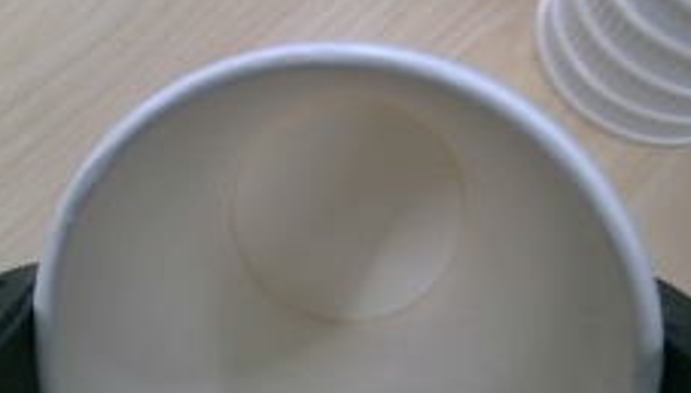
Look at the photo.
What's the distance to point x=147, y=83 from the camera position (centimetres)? I'd estimate 23.3 centimetres.
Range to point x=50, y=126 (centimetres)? Close to 22.4 centimetres.
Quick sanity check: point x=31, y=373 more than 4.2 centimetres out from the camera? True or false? True
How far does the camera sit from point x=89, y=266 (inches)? 3.2 inches.
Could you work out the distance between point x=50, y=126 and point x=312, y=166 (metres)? My estimate is 0.150 metres.
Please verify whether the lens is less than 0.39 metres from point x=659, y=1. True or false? True
